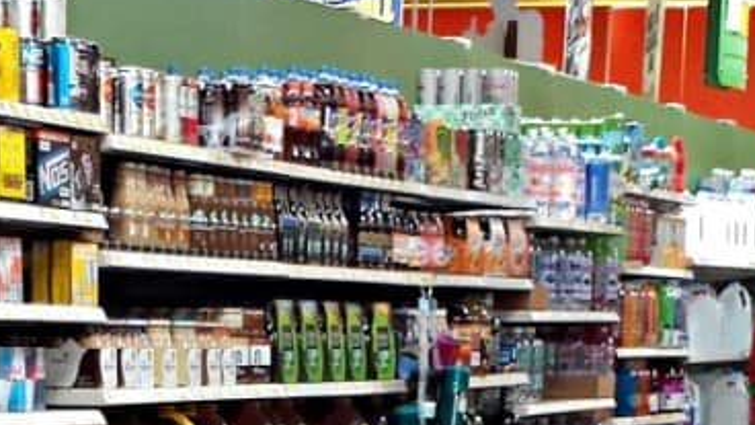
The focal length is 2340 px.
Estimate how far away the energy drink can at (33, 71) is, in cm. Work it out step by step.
Opposite edges: (32, 38), (34, 105)
True span ≈ 17.8 cm
Span in the image = √((34 − 32)² + (105 − 38)²) = 67 px
Depth = focal length × true span / span in the image = 2340 × 17.8 / 67 = 621.7 cm
